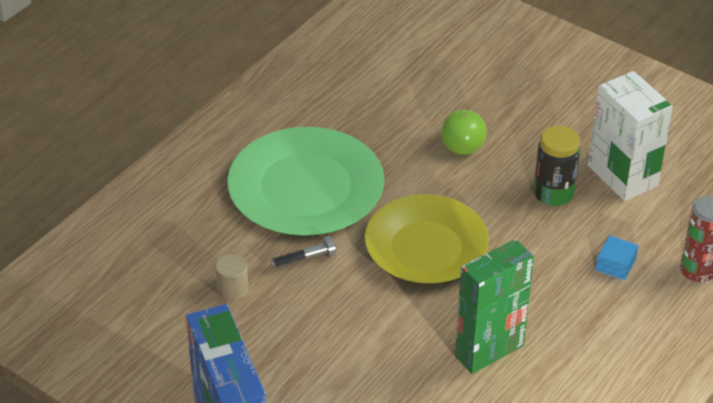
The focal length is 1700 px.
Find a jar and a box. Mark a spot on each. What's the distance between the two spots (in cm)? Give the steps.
Jar: pixel (557, 165), depth ≈ 253.8 cm
Box: pixel (629, 135), depth ≈ 253.0 cm
Difference across the image ≈ 11.6 cm
Depth difference = 253.8 - 253.0 = 0.8 cm
Distance = sqrt(difference across the image^2 + depth difference^2) = sqrt(11.6^2 + 0.8^2) = 11.6 cm
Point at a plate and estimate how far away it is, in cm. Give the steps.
Pixel: (425, 238)
Edge pixels: (365, 238), (488, 238)
Apparent size = 488 - 365 = 123 px
True size ≈ 18.4 cm
Distance = focal length * true size / apparent size = 1700 * 18.4 / 123 = 254.3 cm
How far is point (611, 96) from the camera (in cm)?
253.4
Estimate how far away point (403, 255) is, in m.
2.523
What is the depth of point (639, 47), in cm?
397.0
